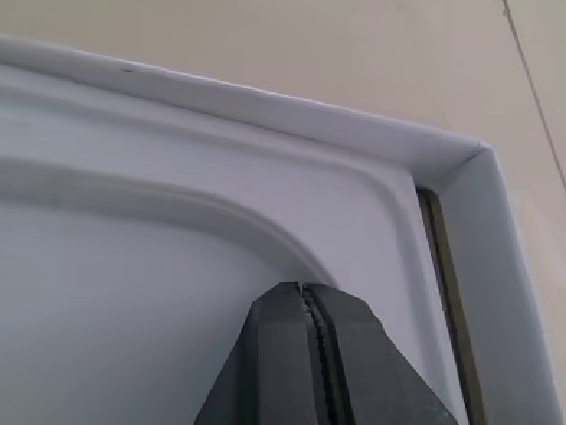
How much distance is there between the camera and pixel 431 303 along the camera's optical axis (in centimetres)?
11.0

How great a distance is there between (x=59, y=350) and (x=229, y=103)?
54 mm

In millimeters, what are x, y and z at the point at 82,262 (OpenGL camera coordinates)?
(-32, -8, -90)

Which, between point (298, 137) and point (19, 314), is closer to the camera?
point (19, 314)

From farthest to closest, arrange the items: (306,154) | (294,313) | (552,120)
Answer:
(552,120) > (306,154) > (294,313)

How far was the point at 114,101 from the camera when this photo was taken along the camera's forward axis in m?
0.103

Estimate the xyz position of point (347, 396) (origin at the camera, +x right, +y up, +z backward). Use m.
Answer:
(0.007, -0.021, -0.063)

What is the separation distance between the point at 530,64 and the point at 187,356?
153 mm

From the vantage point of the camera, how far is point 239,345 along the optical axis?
7.7 centimetres

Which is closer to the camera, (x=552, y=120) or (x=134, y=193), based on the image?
(x=134, y=193)

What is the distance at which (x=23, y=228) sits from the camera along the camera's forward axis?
0.089m

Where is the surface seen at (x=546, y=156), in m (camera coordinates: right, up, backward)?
(0.074, 0.016, -0.166)

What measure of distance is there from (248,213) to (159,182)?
0.056ft

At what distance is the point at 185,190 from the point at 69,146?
21mm

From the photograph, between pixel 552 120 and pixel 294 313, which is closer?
pixel 294 313

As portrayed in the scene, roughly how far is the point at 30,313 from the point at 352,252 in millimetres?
58

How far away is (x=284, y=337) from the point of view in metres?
0.072

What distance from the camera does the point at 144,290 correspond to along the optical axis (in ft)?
0.301

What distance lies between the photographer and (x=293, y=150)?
11.5cm

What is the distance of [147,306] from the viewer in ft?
0.298

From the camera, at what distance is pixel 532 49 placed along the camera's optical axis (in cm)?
19.4

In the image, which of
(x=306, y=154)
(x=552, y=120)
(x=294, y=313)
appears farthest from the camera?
(x=552, y=120)
